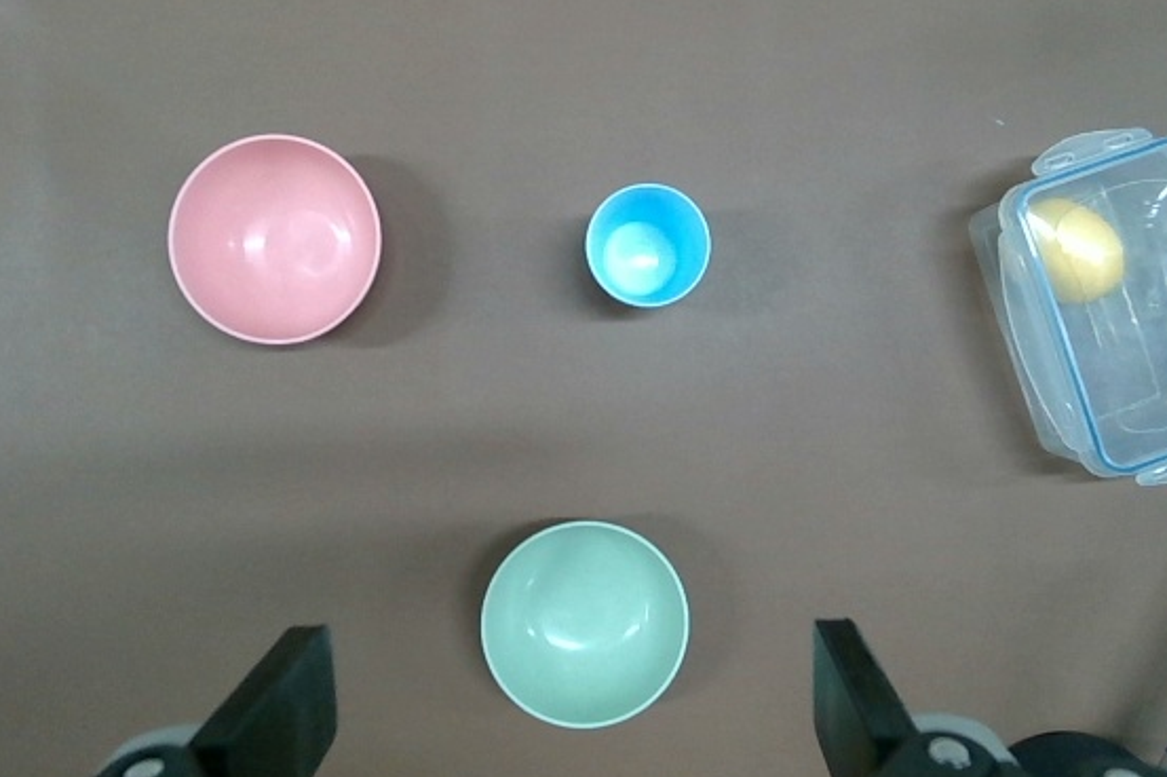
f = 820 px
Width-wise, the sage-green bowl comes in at 14 centimetres.
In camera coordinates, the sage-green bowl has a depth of 57 centimetres.
